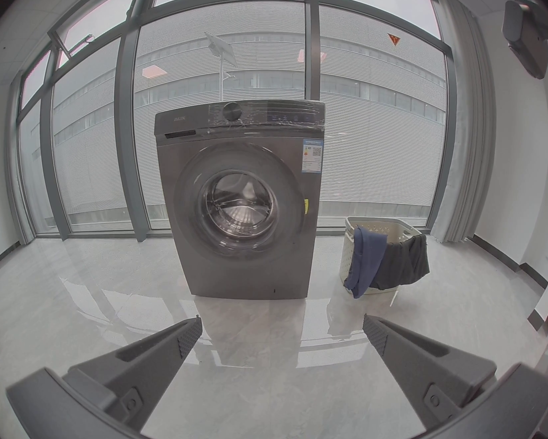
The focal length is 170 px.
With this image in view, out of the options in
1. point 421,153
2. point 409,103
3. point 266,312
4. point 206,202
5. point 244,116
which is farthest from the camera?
point 421,153

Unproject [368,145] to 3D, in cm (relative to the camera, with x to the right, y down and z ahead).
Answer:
(77.8, -62.3, 126.9)

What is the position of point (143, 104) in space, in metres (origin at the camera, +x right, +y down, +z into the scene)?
(-1.068, -0.959, 1.076)

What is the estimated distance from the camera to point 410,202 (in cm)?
145.8

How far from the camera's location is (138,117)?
43.68 inches

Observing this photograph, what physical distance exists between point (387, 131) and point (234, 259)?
1.542 meters

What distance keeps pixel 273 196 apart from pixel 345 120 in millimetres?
1073

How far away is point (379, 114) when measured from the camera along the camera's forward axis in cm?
117.2

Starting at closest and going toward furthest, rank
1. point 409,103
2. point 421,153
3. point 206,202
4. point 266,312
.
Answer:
point 206,202 → point 266,312 → point 409,103 → point 421,153

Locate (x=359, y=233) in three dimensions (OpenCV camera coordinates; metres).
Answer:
(0.356, 0.055, 0.669)

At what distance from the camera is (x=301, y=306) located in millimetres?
754

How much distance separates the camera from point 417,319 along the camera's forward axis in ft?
1.949

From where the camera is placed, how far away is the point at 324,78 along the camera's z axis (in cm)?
107.6

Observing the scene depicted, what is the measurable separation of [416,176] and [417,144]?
1.010 ft

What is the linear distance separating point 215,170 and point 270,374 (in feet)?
2.398

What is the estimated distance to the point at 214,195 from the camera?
0.608m

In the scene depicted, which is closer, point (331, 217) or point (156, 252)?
point (156, 252)

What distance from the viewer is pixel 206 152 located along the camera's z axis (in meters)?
0.545

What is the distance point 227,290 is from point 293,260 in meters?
0.353

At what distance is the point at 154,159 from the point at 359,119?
1693mm

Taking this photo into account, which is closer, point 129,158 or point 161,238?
point 129,158

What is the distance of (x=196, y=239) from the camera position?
664mm

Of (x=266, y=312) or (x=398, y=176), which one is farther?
(x=398, y=176)
